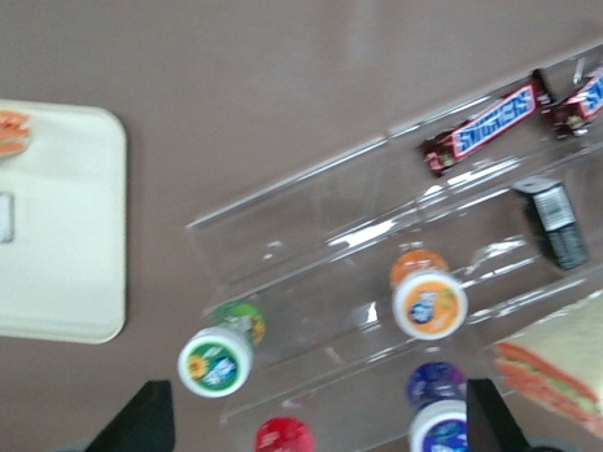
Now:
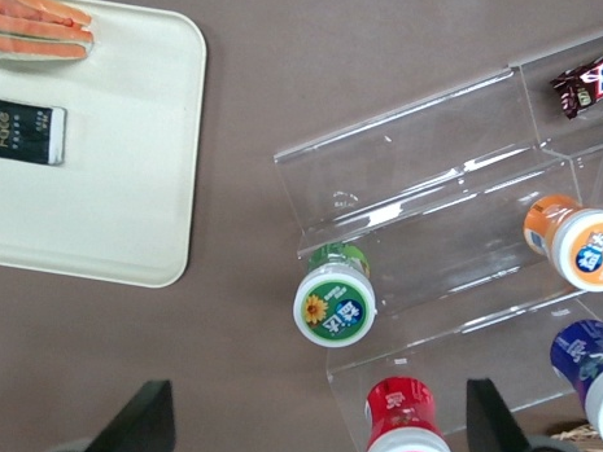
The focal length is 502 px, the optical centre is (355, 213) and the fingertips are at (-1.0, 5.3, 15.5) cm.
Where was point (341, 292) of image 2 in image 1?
[217, 351]
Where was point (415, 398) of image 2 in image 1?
[287, 437]
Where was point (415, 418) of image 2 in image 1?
out of view
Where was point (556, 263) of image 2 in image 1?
[396, 317]
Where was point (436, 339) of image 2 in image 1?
[312, 383]
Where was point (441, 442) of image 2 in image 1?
out of view
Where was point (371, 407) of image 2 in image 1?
[256, 444]
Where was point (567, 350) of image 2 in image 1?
[411, 390]
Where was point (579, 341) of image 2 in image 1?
[421, 382]
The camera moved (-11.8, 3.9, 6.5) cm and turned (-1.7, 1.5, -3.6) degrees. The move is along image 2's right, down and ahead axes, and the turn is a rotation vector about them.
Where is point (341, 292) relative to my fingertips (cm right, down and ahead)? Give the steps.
In image 1: (217, 351)
Lens distortion: small
With the camera's turn undone = (217, 351) rotated by (1.7, -1.5, 3.6) degrees = (196, 327)
Shift in x = 196 − 341 = -145 px
Pixels from centre = 196 − 355 = -159 px
Depth = (focal length × move right − pixels from centre × move ahead) ÷ shift = (502 × (-11.8) − (-159) × 6.5) ÷ (-145) = (-5923.6 − (-1033.5)) ÷ (-145) = -4890.1 ÷ (-145) = 33.7 cm
Right of the camera = (x − centre x) × depth ÷ focal length = (341 − 355) × 33.7 ÷ 502 = -0.9 cm
Down from the camera = (y − centre y) × depth ÷ focal length = (292 − 213) × 33.7 ÷ 502 = 5.3 cm
From the fingertips = (right, down, depth) − fingertips = (-0.9, 5.3, 33.7) − (-1.0, 5.3, 15.5) = (0.1, 0.0, 18.2) cm
Is that point where the fingertips would close? no
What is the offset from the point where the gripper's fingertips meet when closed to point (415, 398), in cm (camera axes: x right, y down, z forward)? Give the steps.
In image 1: (287, 437)
Lens distortion: small
With the camera's turn undone = (287, 437) rotated by (1.7, -1.5, 3.6) degrees = (261, 415)
Shift in x = 261 − 415 = -154 px
Pixels from centre = 261 − 355 = -94 px
Depth = (focal length × move right − pixels from centre × move ahead) ÷ shift = (502 × (-11.8) − (-94) × 6.5) ÷ (-154) = (-5923.6 − (-611)) ÷ (-154) = -5312.6 ÷ (-154) = 34.5 cm
Right of the camera = (x − centre x) × depth ÷ focal length = (415 − 355) × 34.5 ÷ 502 = 4.1 cm
Down from the camera = (y − centre y) × depth ÷ focal length = (398 − 213) × 34.5 ÷ 502 = 12.7 cm
From the fingertips = (right, down, depth) − fingertips = (4.1, 12.7, 34.5) − (-1.0, 5.3, 15.5) = (5.1, 7.4, 19.0) cm
Is that point where the fingertips would close? no
